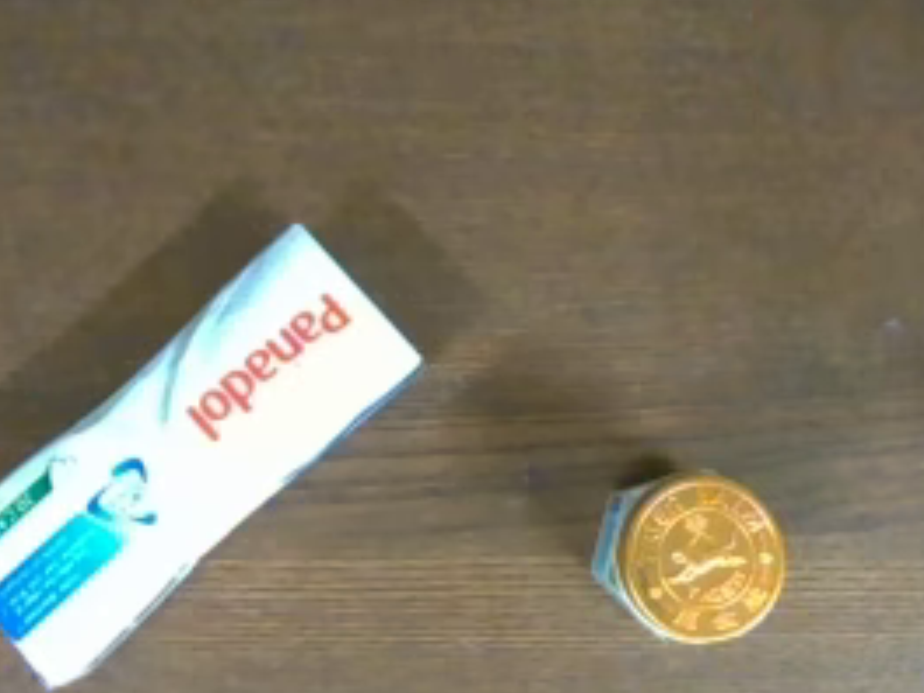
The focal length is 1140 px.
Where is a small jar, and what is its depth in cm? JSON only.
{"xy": [687, 561], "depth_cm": 26.8}
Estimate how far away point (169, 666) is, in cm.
30.5
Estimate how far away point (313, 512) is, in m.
0.315
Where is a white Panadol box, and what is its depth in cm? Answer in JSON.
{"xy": [96, 523], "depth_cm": 27.9}
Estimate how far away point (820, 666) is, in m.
0.317
